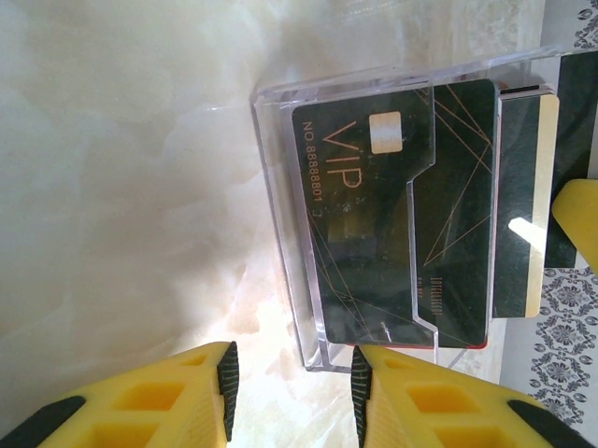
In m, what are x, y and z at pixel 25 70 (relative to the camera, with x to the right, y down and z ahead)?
(-0.048, -0.028, 0.065)

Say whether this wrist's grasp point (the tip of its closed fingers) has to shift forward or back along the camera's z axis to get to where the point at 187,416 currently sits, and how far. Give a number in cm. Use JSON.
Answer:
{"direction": "back", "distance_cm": 3.6}

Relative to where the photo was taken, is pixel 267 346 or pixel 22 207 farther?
pixel 267 346

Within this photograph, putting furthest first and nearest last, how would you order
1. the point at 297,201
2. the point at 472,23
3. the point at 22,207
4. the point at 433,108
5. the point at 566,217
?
the point at 472,23
the point at 566,217
the point at 297,201
the point at 433,108
the point at 22,207

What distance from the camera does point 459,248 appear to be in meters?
0.108

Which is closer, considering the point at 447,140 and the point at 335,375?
the point at 447,140

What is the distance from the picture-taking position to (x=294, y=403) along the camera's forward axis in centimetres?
14.2

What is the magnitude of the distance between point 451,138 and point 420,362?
5.8 centimetres

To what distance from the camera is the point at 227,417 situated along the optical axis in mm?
83

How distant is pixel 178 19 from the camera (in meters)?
0.086

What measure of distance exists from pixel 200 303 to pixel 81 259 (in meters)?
0.035

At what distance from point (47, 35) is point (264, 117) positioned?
5.8 centimetres

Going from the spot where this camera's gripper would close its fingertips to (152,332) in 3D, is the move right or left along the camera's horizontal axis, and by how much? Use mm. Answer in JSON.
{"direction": "left", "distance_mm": 36}

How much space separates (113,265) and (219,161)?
0.038 meters

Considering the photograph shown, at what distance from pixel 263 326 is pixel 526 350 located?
0.601 metres

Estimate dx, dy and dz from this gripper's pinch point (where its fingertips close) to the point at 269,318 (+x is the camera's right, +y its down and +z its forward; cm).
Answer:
(-0.9, -0.3, 3.1)

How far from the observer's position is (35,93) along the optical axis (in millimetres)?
66

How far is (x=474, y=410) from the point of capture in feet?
0.202

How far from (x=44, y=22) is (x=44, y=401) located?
2.88 inches

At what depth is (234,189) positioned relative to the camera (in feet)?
0.347

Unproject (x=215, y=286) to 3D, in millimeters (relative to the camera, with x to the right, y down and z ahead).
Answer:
(-22, 17, 105)

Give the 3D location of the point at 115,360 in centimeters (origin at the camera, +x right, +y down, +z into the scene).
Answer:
(-4.1, 3.1, 8.4)

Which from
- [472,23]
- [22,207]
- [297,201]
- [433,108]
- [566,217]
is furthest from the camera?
[472,23]

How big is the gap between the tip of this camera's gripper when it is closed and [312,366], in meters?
0.060

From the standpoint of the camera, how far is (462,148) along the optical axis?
0.098m

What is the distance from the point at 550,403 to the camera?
53.7cm
